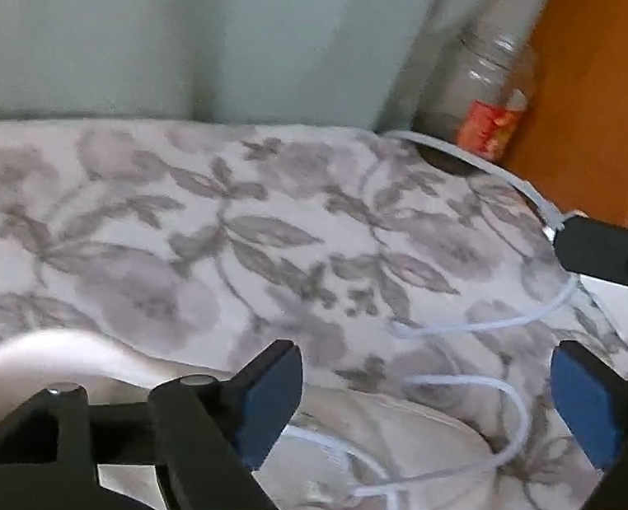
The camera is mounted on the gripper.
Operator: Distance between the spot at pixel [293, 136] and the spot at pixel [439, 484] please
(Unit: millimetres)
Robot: Looks like 284 millimeters.
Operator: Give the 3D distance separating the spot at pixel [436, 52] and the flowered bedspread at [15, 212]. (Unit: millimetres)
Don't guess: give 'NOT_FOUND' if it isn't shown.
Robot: They're about 327 millimeters apart.
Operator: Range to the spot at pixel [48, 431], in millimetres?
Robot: The depth is 94 millimeters.
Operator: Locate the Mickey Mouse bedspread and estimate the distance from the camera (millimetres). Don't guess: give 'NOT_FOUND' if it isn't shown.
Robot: NOT_FOUND
